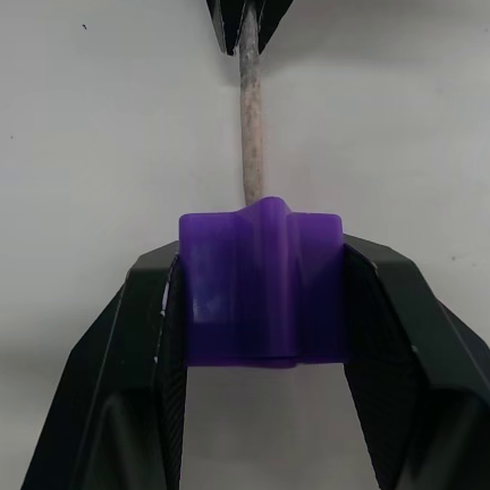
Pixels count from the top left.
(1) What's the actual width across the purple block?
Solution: 2.9cm.
